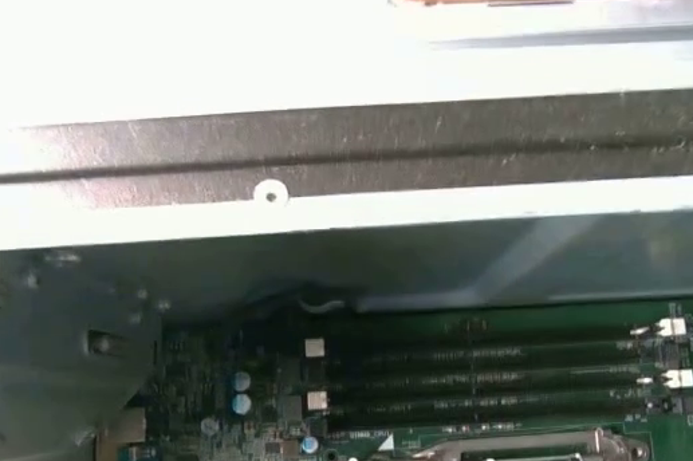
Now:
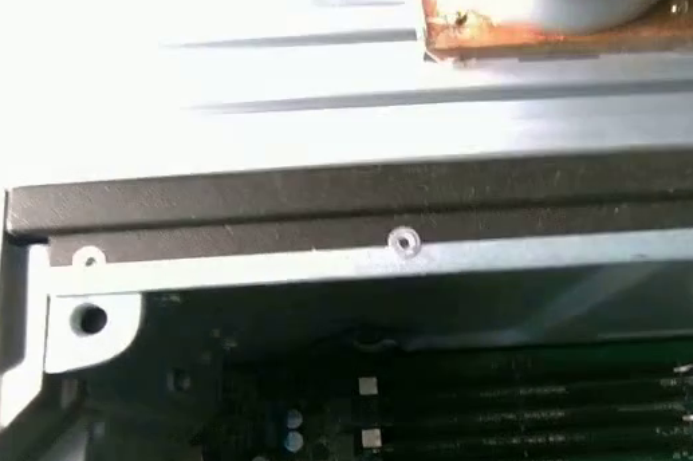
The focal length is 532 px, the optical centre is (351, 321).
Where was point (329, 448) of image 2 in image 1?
[278, 410]
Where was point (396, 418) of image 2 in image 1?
[346, 380]
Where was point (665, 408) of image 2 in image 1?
[620, 370]
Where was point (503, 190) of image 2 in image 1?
[379, 140]
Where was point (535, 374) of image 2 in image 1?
[489, 336]
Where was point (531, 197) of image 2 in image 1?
[410, 147]
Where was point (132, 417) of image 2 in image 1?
[31, 381]
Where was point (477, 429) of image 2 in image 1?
[429, 391]
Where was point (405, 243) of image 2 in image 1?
[272, 197]
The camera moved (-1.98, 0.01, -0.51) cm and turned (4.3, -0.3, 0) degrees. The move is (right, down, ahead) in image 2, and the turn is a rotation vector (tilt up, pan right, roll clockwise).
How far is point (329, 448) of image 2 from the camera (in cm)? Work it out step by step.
Same point in image 1: (278, 410)
Lens distortion: small
With the camera's turn undone = (278, 410) rotated by (-4.3, 0.3, 0) degrees = (280, 452)
Shift in x = 280 − 329 = -49 px
Pixels from centre = 280 − 351 = -71 px
Depth = (focal length × move right − pixels from centre × move ahead) ÷ shift = (532 × (-1.98) − (-71) × (-0.51)) ÷ (-49) = (-1053.36 − 36.21) ÷ (-49) = -1089.57 ÷ (-49) = 22.2 cm
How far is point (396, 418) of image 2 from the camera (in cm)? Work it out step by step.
Same point in image 1: (346, 380)
Lens distortion: small
With the camera's turn undone = (346, 380) rotated by (-4.3, 0.3, 0) degrees = (349, 421)
Shift in x = 349 − 396 = -47 px
Pixels from centre = 349 − 351 = -2 px
Depth = (focal length × move right − pixels from centre × move ahead) ÷ shift = (532 × (-1.98) − (-2) × (-0.51)) ÷ (-47) = (-1053.36 − 1.02) ÷ (-47) = -1054.38 ÷ (-47) = 22.4 cm
